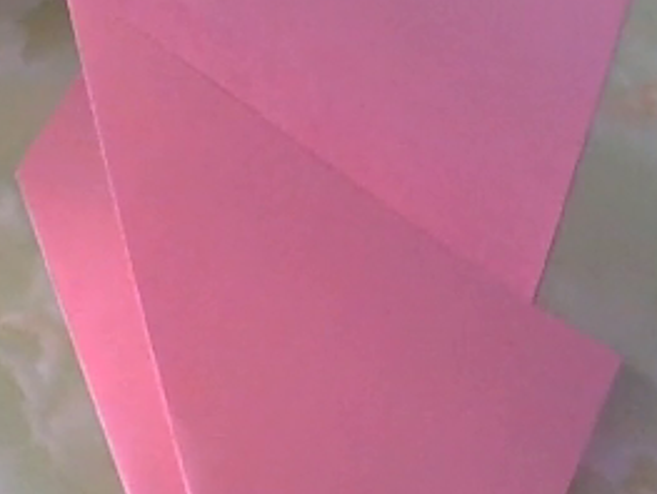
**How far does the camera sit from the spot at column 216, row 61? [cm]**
Somewhere near 14.2cm.

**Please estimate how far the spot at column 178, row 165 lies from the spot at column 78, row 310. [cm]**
roughly 4.8cm

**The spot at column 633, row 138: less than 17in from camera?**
Yes

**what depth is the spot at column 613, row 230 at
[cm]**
It's about 19.0cm away.

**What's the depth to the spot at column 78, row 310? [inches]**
Approximately 6.7in.

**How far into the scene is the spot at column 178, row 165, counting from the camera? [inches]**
It's roughly 5.3in from the lens.

